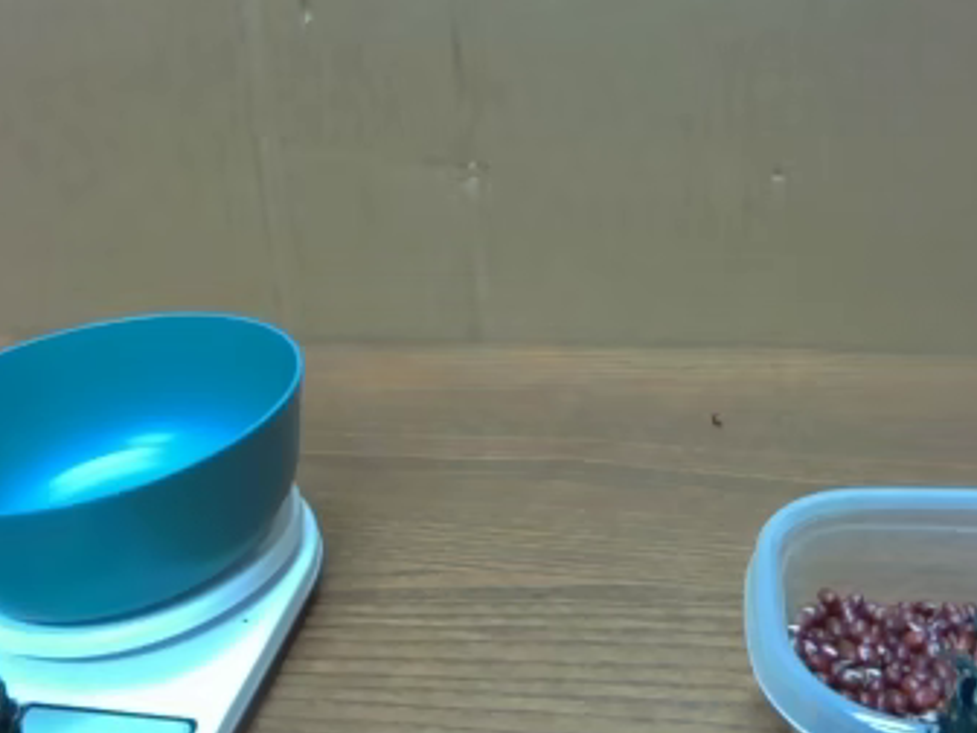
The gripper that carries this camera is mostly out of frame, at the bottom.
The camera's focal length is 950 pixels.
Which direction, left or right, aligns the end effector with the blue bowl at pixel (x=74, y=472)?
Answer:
left
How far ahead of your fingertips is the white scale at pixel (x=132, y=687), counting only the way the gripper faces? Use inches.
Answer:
around 7.4 in
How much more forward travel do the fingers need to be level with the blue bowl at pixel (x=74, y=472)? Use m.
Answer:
around 0.302 m
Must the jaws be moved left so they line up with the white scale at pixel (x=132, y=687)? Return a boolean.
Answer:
true
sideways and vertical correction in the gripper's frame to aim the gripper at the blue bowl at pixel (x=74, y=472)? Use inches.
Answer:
7.5 in left, 5.8 in down
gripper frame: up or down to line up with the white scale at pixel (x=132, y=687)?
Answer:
down
